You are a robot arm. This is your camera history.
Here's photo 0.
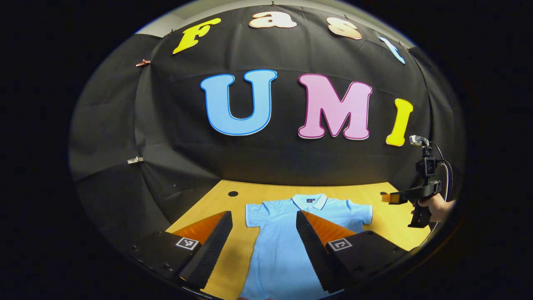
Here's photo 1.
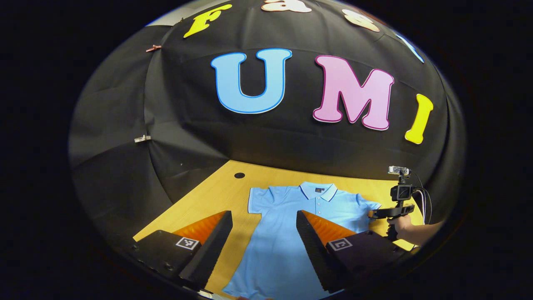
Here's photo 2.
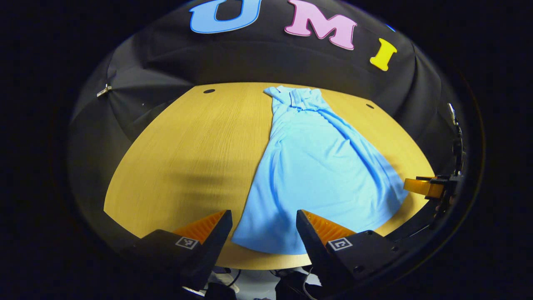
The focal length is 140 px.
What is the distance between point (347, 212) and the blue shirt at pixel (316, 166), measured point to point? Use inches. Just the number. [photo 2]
4.4
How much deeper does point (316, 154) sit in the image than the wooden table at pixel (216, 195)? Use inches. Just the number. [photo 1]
3.9
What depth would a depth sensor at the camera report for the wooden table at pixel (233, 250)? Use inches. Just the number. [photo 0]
11.6
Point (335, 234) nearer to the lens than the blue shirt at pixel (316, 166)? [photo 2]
yes
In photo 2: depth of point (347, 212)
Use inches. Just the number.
6.7
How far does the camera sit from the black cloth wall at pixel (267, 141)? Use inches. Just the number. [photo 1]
23.9
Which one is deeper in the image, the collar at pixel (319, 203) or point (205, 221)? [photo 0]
collar at pixel (319, 203)
